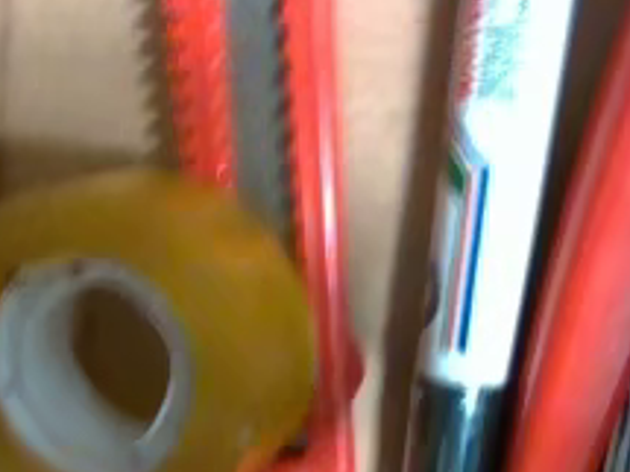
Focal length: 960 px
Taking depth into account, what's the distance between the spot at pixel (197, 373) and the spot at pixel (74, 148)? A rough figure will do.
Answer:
2 inches
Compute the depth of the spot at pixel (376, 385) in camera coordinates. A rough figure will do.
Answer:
6 inches
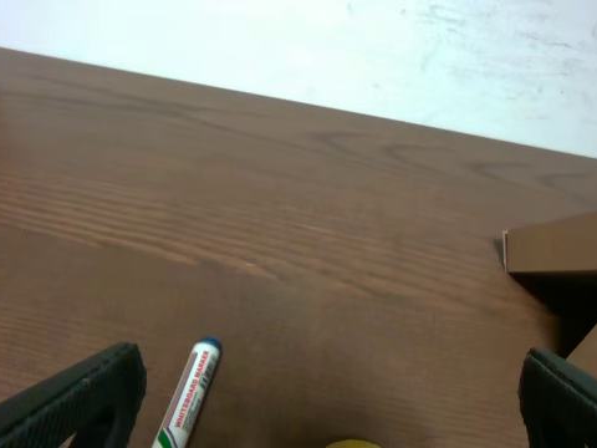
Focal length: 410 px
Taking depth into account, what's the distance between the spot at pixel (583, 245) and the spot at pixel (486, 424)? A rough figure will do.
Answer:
5 inches
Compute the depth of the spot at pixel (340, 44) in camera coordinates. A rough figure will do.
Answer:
21 inches
